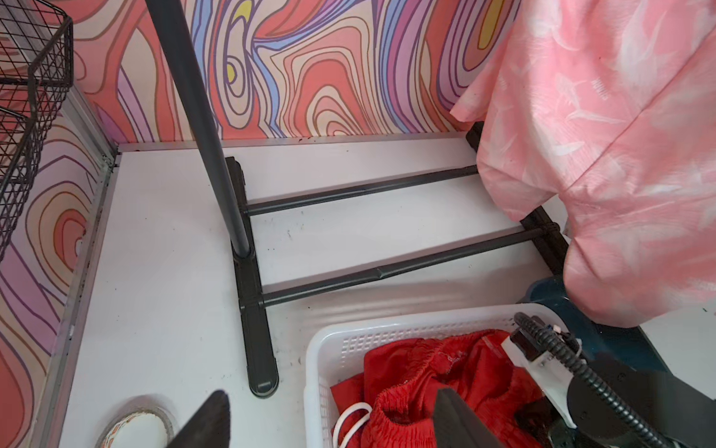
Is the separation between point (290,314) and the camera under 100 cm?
yep

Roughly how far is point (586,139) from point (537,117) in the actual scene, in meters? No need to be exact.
0.06 m

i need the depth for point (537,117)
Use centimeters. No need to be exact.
38 cm

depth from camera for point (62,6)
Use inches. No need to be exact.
17 in

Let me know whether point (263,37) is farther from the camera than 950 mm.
nope

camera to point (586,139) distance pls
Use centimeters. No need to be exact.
38 cm

